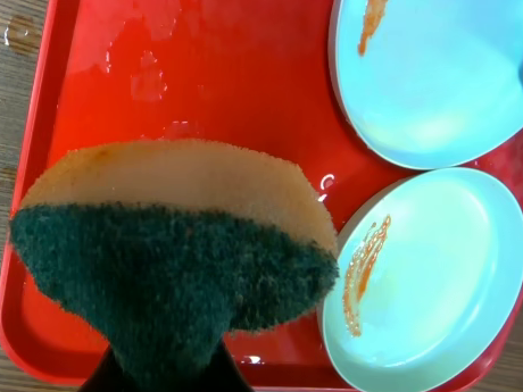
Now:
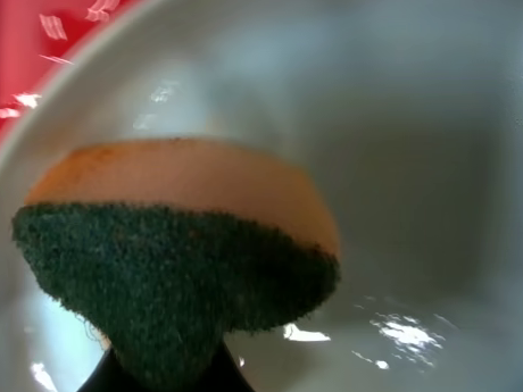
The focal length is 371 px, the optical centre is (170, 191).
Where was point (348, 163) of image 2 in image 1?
[205, 102]
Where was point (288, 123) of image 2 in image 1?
[181, 84]
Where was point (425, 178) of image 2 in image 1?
[235, 110]
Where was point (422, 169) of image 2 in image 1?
[233, 106]
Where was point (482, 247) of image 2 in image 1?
[262, 142]
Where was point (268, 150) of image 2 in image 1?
[175, 95]
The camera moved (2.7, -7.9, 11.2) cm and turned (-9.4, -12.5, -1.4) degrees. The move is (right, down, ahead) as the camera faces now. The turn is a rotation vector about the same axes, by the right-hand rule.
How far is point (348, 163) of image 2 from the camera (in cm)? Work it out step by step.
In image 1: (205, 102)
Lens distortion: small
Without the rotation = (205, 102) rotated by (9.4, 12.5, 1.4) degrees = (298, 30)
Shift in y = 30 - 163 = -133 px
Pixels from centre = 30 - 191 = -161 px
Depth = (focal length · move down - pixels from centre · move ahead) / shift = (371 · (-7.9) - (-161) · 11.2) / (-133) = (-2930.9 - (-1803.2)) / (-133) = -1127.7 / (-133) = 8.5 cm
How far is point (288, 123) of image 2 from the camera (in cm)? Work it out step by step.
In image 1: (181, 84)
Lens distortion: small
Without the rotation = (181, 84) rotated by (9.4, 12.5, 1.4) degrees = (271, 10)
Shift in y = 10 - 123 = -113 px
Pixels from centre = 10 - 191 = -181 px
Depth = (focal length · move down - pixels from centre · move ahead) / shift = (371 · (-7.9) - (-181) · 11.2) / (-113) = (-2930.9 - (-2027.2)) / (-113) = -903.7 / (-113) = 8.0 cm
